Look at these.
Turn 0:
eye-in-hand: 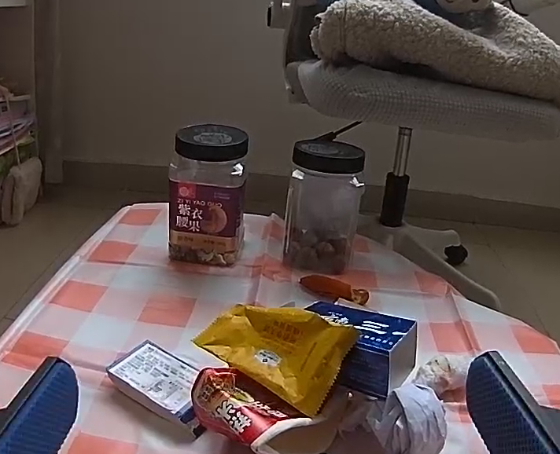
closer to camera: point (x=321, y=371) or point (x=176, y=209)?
point (x=321, y=371)
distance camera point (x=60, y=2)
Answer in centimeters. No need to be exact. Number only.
132
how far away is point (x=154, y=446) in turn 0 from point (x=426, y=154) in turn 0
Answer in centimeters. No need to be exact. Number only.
134
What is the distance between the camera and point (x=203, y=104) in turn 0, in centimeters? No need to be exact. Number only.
146
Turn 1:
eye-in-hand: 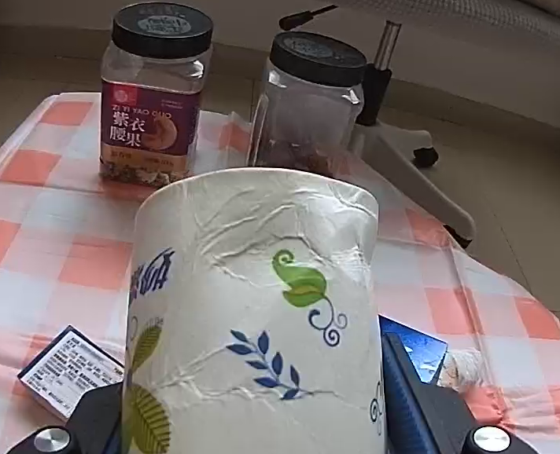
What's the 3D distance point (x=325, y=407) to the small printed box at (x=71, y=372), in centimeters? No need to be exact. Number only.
27
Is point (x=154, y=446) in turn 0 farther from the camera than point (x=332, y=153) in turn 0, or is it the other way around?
point (x=332, y=153) in turn 0
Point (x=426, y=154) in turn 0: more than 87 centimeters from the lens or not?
Yep
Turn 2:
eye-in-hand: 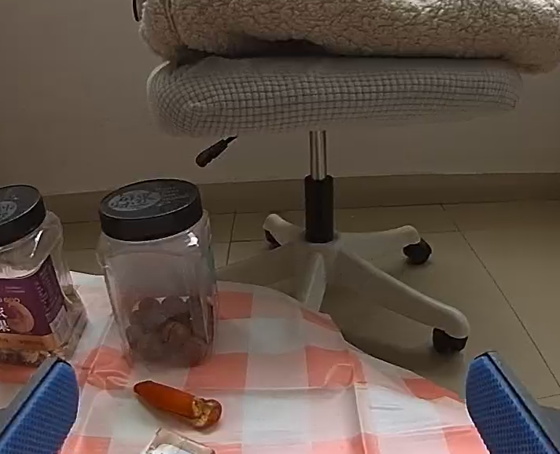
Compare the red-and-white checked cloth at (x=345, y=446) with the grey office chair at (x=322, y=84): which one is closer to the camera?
red-and-white checked cloth
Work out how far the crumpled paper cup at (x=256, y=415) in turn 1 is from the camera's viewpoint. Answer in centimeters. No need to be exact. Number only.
8
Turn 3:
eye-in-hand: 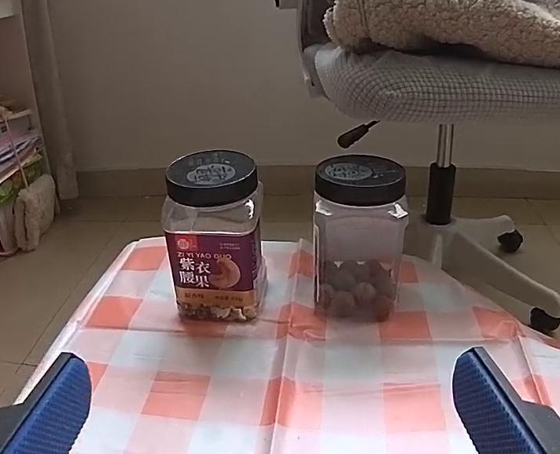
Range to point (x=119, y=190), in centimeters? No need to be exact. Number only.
146
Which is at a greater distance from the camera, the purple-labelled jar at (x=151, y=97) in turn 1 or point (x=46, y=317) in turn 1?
purple-labelled jar at (x=151, y=97) in turn 1
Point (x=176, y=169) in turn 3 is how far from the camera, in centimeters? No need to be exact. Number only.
49
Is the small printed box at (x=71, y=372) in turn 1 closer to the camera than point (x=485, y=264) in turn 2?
Yep
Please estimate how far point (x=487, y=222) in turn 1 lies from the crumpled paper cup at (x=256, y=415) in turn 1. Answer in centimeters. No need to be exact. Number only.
109
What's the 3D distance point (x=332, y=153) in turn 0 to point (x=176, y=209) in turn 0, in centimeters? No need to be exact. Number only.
21
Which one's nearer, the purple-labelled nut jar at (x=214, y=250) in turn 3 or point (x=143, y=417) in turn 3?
point (x=143, y=417) in turn 3
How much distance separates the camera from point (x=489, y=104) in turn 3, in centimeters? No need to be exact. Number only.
52
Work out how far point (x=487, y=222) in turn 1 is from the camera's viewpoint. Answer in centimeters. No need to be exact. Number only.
106
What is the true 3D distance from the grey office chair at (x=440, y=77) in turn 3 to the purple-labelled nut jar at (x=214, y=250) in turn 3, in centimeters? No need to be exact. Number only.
33
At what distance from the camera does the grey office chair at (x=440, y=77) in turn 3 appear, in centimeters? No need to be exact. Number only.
53
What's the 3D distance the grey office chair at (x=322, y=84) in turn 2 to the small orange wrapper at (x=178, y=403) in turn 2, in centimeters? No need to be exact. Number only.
33
